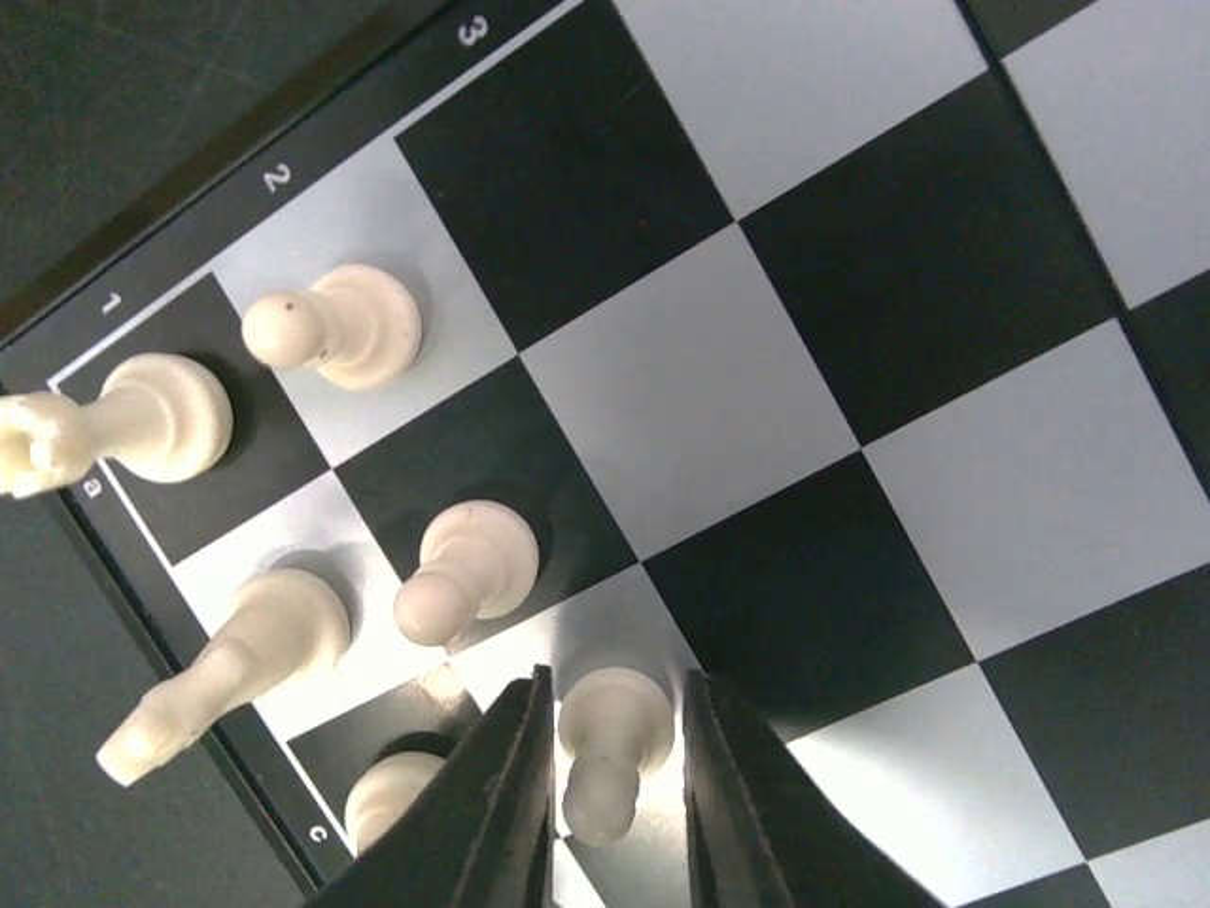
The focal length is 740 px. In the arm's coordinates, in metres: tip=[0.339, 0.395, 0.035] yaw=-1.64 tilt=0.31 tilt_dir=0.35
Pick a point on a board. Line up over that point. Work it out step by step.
Board: pixel (817, 377)
Going straight down, the gripper lands at: (618, 714)
Error right in the image ≈ 0.024 m
Error up in the image ≈ 0.044 m
Image right, in the arm's axes = (cos(yaw), sin(yaw)) = (cos(-1.64), sin(-1.64)) = (-0.069, -0.998)
Image up, in the arm's axes = (-sin(yaw), cos(yaw)) = (0.998, -0.069)
Move = error right × image right + error up × image up = 0.024 × (-0.069, -0.998) + 0.044 × (0.998, -0.069) = (0.042, -0.027) m
Target = tip + move = (0.339, 0.395) + (0.042, -0.027) = (0.381, 0.368) m
Distance to move = √(0.042² + (-0.027)²) = 0.050 m
Lined up already (within 0.02 m)? 0.050 ≥ 0.02, so no
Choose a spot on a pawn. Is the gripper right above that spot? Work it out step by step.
Pawn: pixel (350, 326)
Going straight down, the gripper lands at: (618, 714)
Error right in the image ≈ -0.031 m
Error up in the image ≈ 0.050 m
Image right, in the arm's axes = (cos(yaw), sin(yaw)) = (cos(-1.64), sin(-1.64)) = (-0.069, -0.998)
Image up, in the arm's axes = (-sin(yaw), cos(yaw)) = (0.998, -0.069)
Move = error right × image right + error up × image up = -0.031 × (-0.069, -0.998) + 0.050 × (0.998, -0.069) = (0.052, 0.027) m
Target = tip + move = (0.339, 0.395) + (0.052, 0.027) = (0.391, 0.422) m
Distance to move = √(0.052² + 0.027²) = 0.059 m
Lined up (within 0.02 m)? 0.059 ≥ 0.02, so no
